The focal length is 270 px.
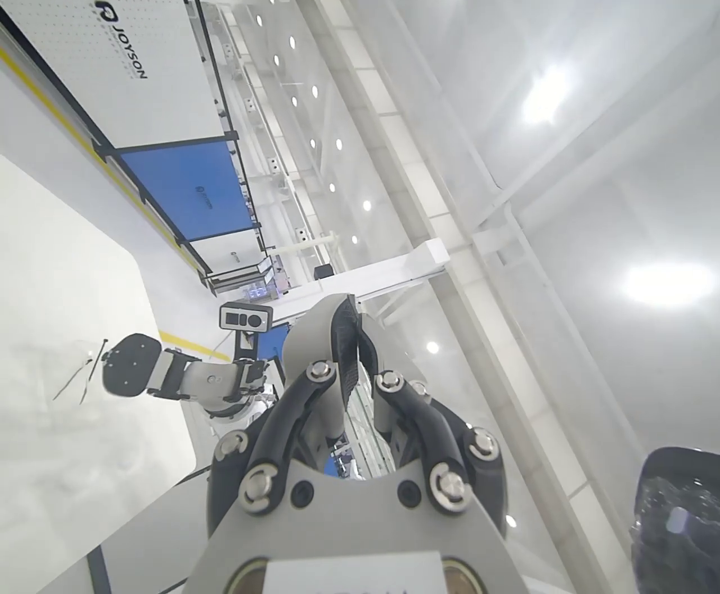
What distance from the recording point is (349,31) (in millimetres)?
3300

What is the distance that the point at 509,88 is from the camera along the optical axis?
82.08 inches

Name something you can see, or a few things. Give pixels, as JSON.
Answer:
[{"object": "ceiling lights", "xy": [666, 283]}]

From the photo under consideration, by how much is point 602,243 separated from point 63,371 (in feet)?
9.288

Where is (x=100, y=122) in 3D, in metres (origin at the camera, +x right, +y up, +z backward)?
(-1.695, 1.266, -1.643)

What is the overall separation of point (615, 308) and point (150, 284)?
150.27 inches

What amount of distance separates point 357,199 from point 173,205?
2476 mm

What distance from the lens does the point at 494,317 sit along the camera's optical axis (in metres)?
2.723

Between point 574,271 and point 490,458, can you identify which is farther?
point 574,271

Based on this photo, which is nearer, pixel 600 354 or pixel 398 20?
pixel 600 354

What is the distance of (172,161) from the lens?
212.4cm

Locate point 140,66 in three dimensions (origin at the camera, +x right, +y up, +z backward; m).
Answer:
(-1.294, 1.493, -1.484)

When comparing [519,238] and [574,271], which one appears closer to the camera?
[574,271]

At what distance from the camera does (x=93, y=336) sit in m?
0.449

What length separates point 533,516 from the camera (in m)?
2.859

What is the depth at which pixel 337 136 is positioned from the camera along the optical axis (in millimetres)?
3937

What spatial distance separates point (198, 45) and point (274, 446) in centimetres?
246.7

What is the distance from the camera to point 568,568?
8.605ft
